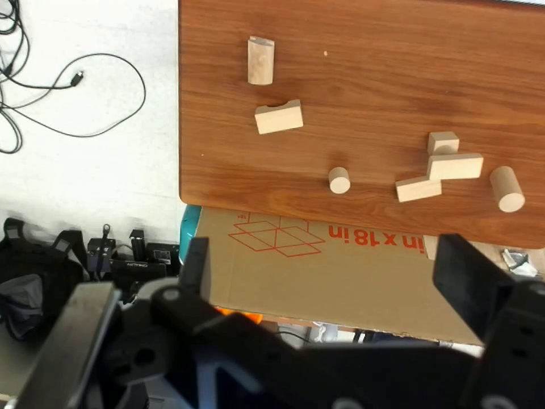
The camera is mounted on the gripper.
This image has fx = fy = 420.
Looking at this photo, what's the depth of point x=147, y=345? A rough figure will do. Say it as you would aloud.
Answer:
One hundred ten millimetres.
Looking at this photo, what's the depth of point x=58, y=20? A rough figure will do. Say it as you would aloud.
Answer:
One thousand three hundred sixteen millimetres.
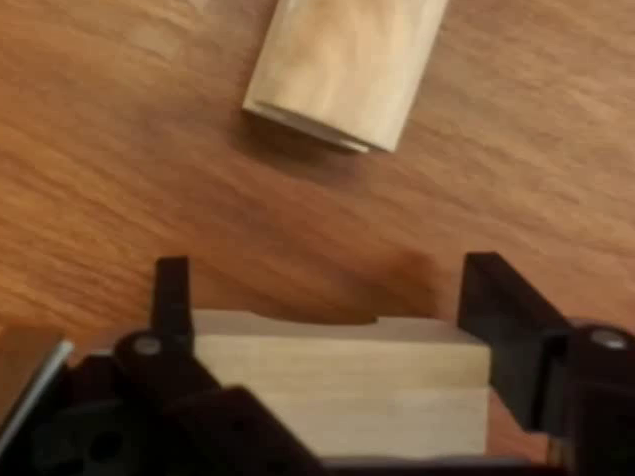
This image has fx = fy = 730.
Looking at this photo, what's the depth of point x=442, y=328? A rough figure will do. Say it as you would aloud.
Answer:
One hundred sixty-eight millimetres.
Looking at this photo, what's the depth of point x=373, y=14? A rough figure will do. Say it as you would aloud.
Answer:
One hundred forty-six millimetres.
